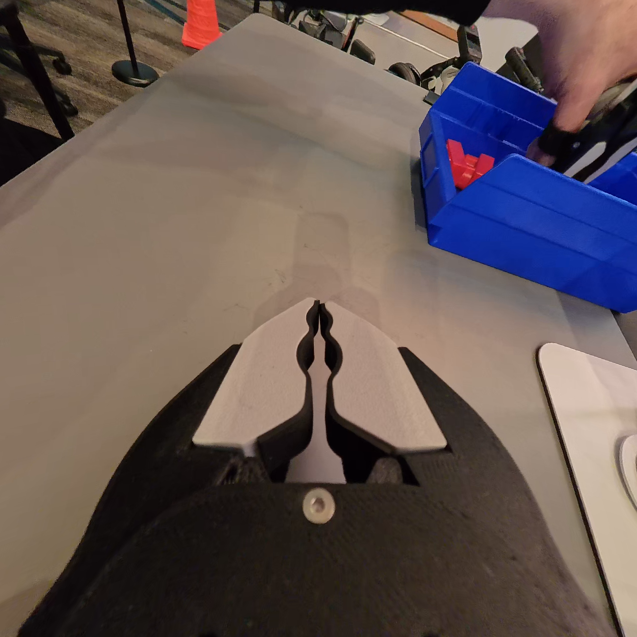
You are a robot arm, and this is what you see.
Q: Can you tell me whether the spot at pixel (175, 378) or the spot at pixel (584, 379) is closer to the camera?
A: The spot at pixel (175, 378)
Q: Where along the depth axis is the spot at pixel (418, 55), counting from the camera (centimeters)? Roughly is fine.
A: 100 centimetres
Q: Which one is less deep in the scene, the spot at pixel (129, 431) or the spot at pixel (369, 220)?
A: The spot at pixel (129, 431)
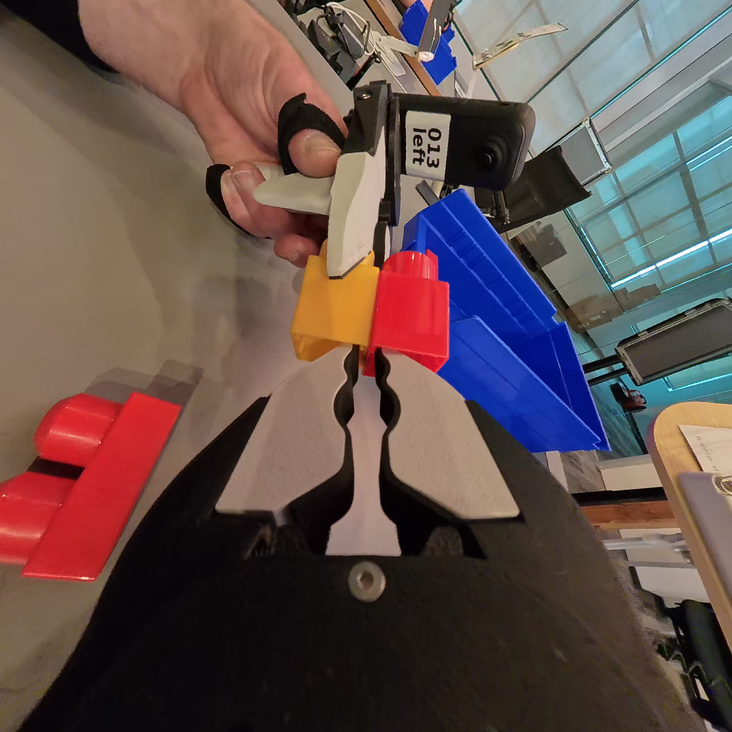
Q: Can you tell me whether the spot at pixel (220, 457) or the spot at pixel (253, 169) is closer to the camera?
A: The spot at pixel (220, 457)
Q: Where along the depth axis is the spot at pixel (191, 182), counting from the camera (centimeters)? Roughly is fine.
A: 22 centimetres
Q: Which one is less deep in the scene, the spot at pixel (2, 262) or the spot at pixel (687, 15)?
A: The spot at pixel (2, 262)
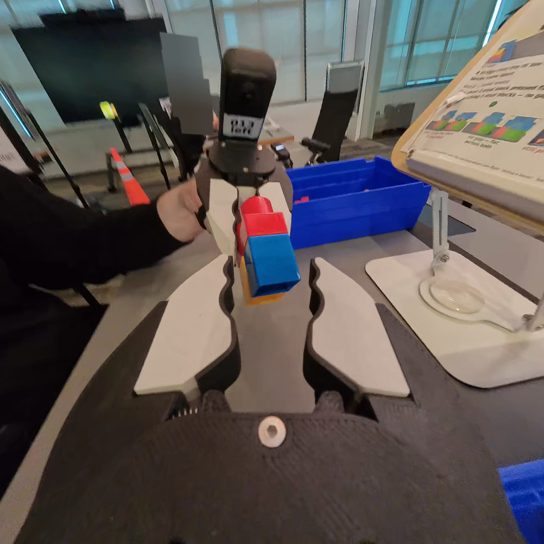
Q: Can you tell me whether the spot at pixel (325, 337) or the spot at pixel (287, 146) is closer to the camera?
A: The spot at pixel (325, 337)
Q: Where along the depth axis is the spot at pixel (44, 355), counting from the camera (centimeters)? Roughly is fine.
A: 27 centimetres
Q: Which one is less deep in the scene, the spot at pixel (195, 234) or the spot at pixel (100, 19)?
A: The spot at pixel (195, 234)
